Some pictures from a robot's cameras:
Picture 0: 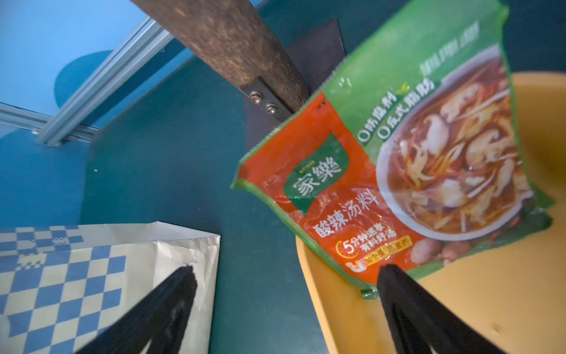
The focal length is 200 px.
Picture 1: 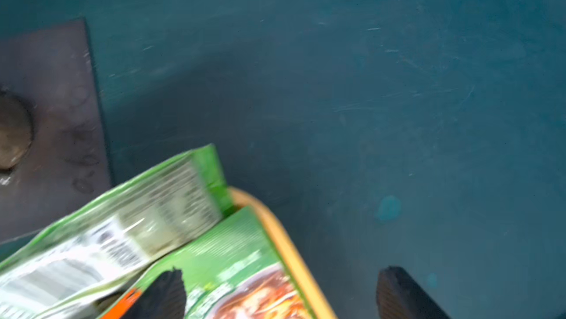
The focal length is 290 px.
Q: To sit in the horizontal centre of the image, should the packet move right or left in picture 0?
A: Left.
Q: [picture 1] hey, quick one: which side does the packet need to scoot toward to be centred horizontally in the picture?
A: Right.
